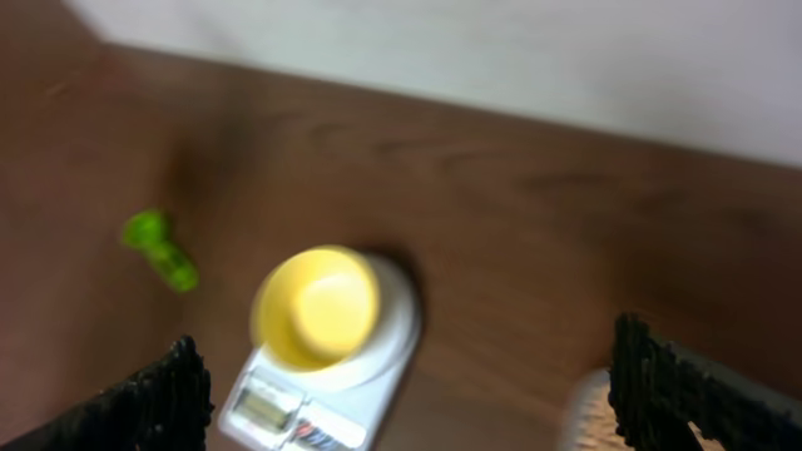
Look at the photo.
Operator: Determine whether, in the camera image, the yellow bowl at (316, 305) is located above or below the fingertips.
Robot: above
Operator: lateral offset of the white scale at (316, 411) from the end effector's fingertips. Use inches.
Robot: left: 3.2 in
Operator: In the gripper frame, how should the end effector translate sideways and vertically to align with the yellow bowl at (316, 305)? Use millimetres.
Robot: left: 87 mm and down: 186 mm
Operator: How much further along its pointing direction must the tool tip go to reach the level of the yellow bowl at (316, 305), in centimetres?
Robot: 28.3 cm
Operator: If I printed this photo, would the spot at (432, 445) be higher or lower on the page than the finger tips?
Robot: lower
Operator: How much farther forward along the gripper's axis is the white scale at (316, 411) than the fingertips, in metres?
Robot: 0.214 m
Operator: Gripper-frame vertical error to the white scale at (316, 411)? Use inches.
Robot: down: 10.4 in
